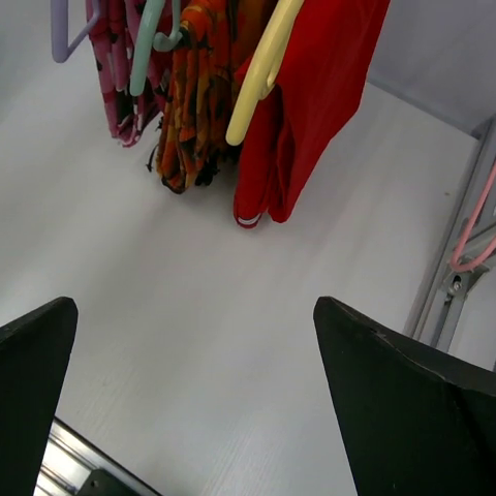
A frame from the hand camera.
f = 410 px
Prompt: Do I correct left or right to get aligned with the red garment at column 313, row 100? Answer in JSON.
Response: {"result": "right"}

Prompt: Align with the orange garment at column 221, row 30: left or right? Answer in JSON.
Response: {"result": "right"}

